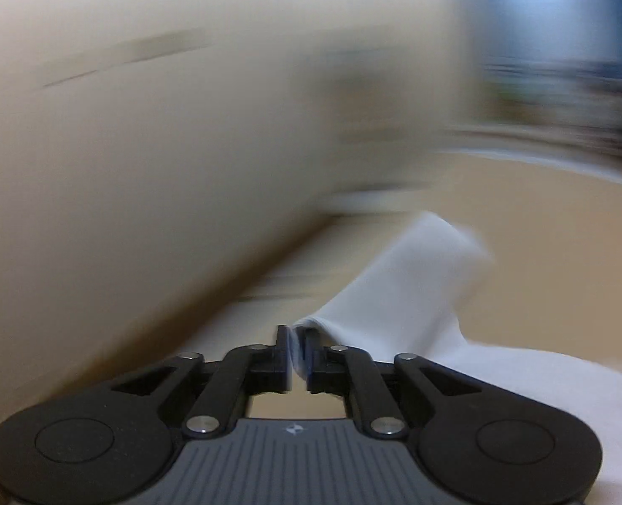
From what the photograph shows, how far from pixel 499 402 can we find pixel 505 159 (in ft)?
2.976

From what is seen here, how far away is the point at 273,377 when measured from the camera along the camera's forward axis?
0.320 ft

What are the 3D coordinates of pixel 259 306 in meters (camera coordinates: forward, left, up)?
(0.395, 0.066, -0.069)

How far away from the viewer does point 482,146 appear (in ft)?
2.874

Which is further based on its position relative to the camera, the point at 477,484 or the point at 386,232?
the point at 386,232

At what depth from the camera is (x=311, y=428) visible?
0.201 feet

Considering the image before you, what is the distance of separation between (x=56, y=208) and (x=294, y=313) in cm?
56.5

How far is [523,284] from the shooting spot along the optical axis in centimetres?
32.8

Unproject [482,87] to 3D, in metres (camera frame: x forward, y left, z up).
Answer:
(1.510, -1.049, 0.999)

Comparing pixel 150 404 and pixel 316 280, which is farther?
pixel 316 280

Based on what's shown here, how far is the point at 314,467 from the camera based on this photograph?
0.049 metres

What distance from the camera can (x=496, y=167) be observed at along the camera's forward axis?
2.263 feet

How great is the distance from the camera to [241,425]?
61 millimetres

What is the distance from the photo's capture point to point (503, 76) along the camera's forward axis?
1.464 m

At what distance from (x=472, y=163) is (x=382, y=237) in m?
0.461

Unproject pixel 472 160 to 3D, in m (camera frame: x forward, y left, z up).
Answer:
(0.765, -0.450, 0.256)

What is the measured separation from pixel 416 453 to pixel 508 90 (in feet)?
7.104

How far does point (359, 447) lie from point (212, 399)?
0.038 meters

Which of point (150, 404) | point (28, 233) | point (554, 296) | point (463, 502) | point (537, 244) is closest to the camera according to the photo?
point (463, 502)

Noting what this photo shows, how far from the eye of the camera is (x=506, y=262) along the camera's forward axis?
0.371 m

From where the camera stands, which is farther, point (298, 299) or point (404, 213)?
point (404, 213)

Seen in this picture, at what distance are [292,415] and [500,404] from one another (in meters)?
0.223

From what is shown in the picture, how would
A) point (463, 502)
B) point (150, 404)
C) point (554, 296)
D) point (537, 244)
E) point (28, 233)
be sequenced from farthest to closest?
point (28, 233)
point (537, 244)
point (554, 296)
point (150, 404)
point (463, 502)
